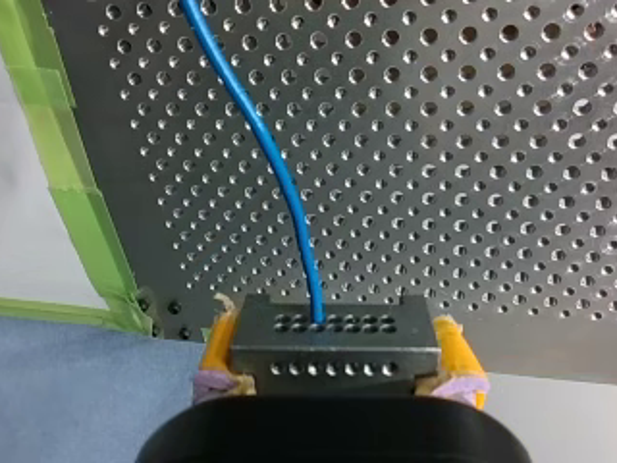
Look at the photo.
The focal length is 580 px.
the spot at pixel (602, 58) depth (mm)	291
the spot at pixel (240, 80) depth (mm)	349
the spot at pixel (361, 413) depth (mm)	83
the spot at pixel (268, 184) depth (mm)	388
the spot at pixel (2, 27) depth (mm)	370
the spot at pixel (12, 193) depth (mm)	459
